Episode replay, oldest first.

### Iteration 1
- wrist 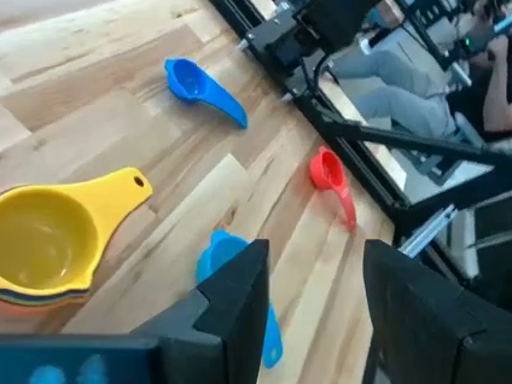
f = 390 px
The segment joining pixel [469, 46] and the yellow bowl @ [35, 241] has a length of 186.8 centimetres.

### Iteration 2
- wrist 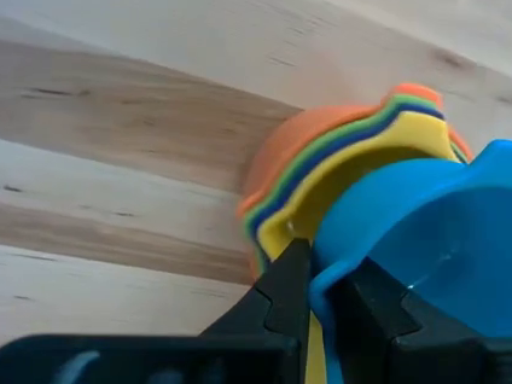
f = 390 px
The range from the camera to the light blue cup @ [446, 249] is 12.0 centimetres.
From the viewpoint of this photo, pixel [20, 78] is 15.2 centimetres away.
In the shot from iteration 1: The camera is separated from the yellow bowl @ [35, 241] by 28.3 centimetres.

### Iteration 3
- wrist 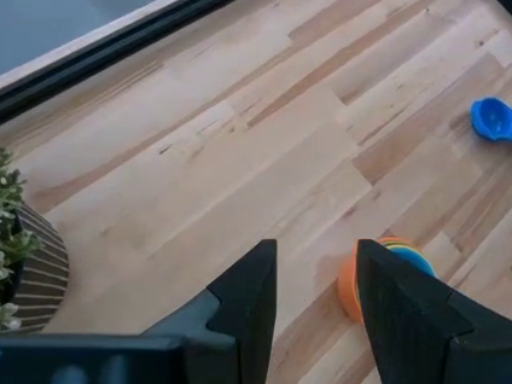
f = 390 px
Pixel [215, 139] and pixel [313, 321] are 21.0 centimetres apart.
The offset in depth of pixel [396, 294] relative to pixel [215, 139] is -34.0 centimetres.
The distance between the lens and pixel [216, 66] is 43.9 centimetres.
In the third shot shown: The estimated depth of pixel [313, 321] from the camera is 37.9 centimetres.
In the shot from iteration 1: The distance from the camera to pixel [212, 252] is 38.1 centimetres.
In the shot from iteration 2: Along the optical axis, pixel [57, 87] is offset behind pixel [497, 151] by 7.6 centimetres.
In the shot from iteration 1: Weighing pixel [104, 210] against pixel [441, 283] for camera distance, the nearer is pixel [441, 283].
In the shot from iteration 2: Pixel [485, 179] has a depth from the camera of 8.2 centimetres.
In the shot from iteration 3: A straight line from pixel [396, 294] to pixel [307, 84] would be 40.7 centimetres long.
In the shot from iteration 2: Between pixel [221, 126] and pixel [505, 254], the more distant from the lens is pixel [221, 126].
